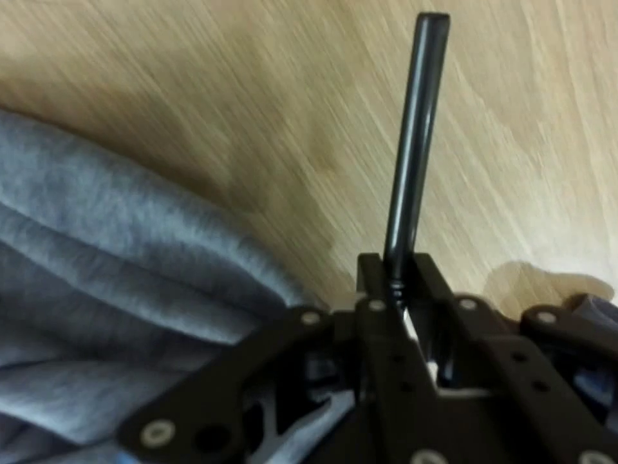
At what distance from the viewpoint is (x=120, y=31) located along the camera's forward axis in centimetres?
17.9

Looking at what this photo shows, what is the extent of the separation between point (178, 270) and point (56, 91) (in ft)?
0.284

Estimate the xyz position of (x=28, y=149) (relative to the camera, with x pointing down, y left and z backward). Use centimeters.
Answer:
(-3.0, 10.3, -17.3)

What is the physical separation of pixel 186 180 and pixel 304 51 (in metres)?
0.075

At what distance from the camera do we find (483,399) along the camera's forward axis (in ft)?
0.310

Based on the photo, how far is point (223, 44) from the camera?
18.4 centimetres

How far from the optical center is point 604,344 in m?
0.109

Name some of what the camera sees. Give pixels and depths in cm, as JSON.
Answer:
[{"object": "pen", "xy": [419, 135], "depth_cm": 14.7}]

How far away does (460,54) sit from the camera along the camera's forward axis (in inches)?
7.51

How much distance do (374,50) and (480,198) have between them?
0.282 feet

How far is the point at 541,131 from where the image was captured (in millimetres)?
209

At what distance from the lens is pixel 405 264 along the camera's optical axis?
0.538 ft

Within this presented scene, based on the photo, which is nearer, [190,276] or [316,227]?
[190,276]

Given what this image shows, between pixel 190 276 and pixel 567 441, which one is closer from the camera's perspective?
pixel 567 441

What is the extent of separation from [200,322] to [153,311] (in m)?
0.018

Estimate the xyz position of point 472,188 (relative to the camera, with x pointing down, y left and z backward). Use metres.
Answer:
(-0.020, -0.076, -0.221)

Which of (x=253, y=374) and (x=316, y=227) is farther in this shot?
(x=316, y=227)

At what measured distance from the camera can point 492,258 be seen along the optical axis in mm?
241
